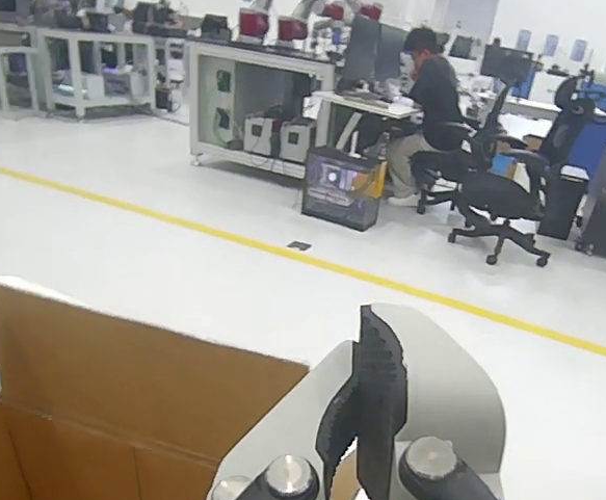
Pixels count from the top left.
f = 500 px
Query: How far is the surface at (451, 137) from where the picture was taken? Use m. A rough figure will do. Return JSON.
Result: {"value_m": 3.6}
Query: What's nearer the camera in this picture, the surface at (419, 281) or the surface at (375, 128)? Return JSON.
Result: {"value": "surface at (419, 281)"}
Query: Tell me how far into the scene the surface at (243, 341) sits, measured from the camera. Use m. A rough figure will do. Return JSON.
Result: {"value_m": 2.0}
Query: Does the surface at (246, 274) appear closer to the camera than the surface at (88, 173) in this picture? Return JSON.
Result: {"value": true}
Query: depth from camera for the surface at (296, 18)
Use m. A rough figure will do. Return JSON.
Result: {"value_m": 4.5}
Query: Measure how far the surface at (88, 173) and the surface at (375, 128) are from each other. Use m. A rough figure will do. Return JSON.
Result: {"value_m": 2.0}
